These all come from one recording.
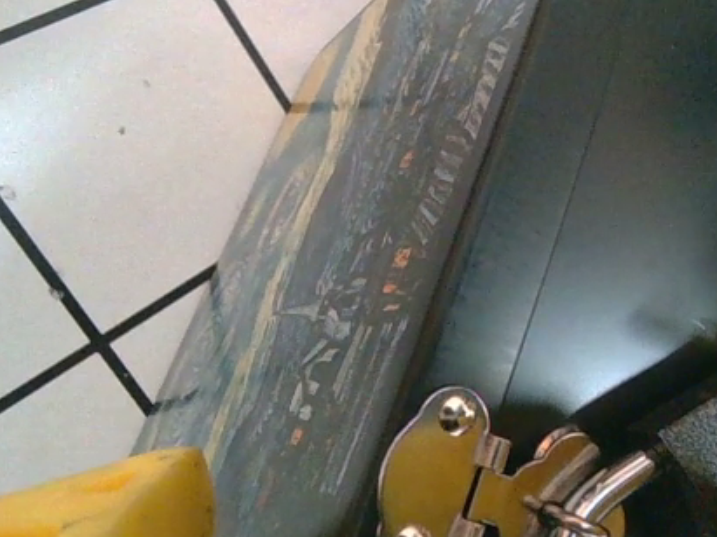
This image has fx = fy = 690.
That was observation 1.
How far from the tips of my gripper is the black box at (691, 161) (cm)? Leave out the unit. 6.1
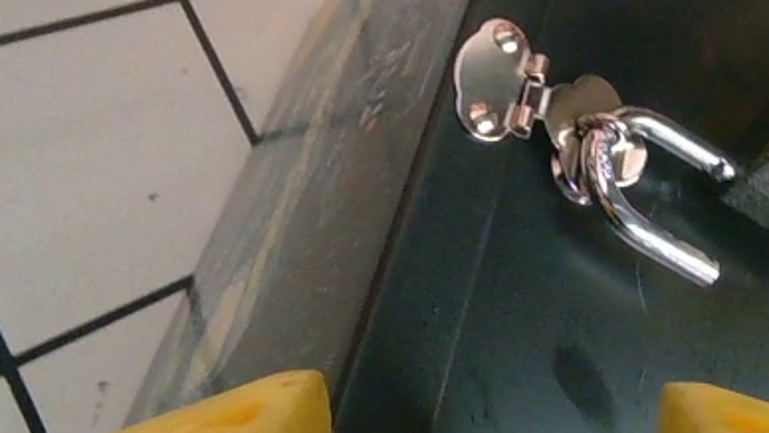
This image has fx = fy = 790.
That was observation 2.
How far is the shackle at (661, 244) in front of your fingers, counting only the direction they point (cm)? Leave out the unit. 3.5
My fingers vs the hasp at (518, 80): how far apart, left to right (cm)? 0.4 right
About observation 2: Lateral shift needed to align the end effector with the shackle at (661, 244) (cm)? 2.6 right
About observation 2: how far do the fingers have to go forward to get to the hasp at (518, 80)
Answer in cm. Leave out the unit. 4.7
